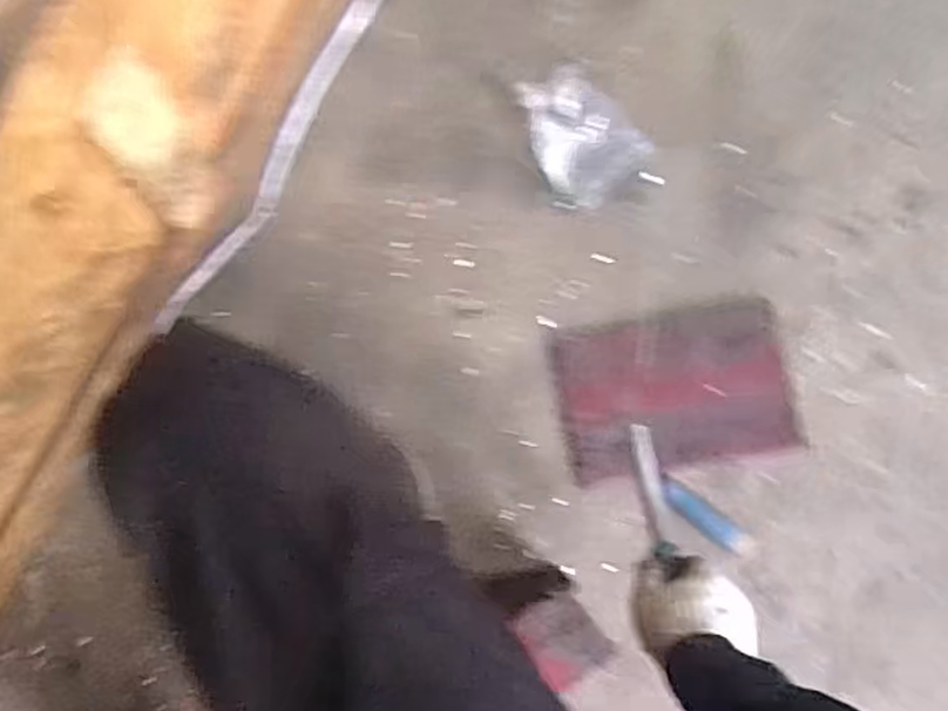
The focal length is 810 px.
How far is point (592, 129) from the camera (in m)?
0.82
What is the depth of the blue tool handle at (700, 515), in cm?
79.9
